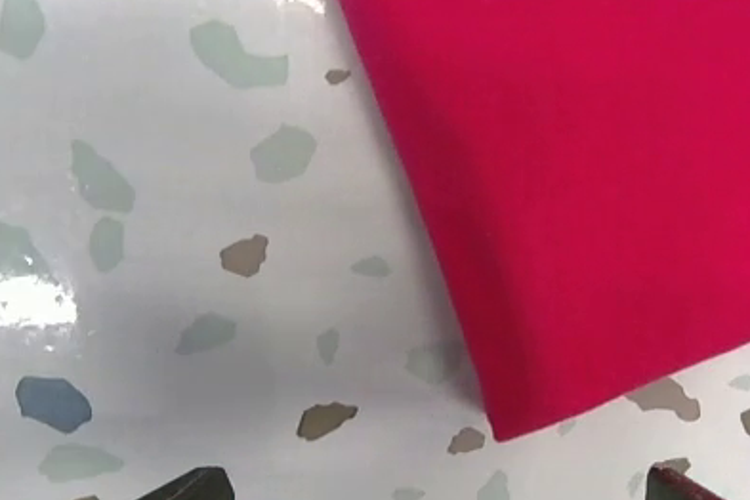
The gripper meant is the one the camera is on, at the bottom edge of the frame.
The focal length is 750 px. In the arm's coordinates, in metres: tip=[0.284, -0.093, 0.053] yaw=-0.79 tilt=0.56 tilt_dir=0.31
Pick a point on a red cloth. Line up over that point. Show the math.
Red cloth: at (689, 119)
Going straight down, the gripper lands at: (393, 400)
Gap right in the picture ~ 0.069 m
Gap up in the picture ~ 0.068 m
Picture right, in the arm's axes = (cos(yaw), sin(yaw)) = (cos(-0.79), sin(-0.79)) = (0.704, -0.710)
Picture up, in the arm's axes = (-sin(yaw), cos(yaw)) = (0.710, 0.704)
Move = gap right * picture right + gap up * picture up = 0.069 * (0.704, -0.710) + 0.068 * (0.710, 0.704) = (0.097, -0.001) m
New position = tip + move = (0.284, -0.093) + (0.097, -0.001) = (0.381, -0.094) m
Distance to move = sqrt(0.097**2 + (-0.001)**2) = 0.097 m
Lined up already (within 0.02 m)? 0.097 >= 0.02, so no
